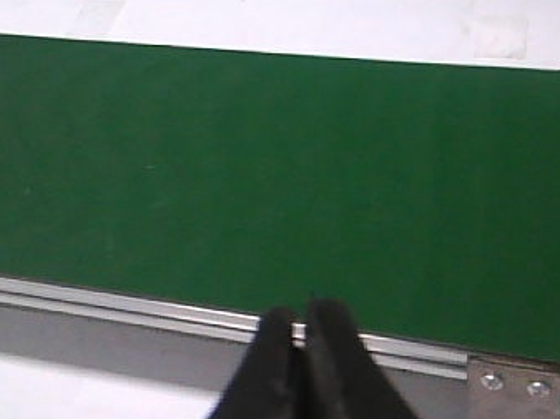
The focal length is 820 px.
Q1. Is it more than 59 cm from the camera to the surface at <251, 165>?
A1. No

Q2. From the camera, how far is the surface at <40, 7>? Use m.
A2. 0.590 m

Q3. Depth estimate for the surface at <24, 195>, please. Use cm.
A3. 37.4 cm

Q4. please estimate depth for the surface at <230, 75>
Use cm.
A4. 40.2 cm

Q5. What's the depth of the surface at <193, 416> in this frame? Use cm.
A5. 37.2 cm

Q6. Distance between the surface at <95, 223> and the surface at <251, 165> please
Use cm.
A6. 7.2 cm

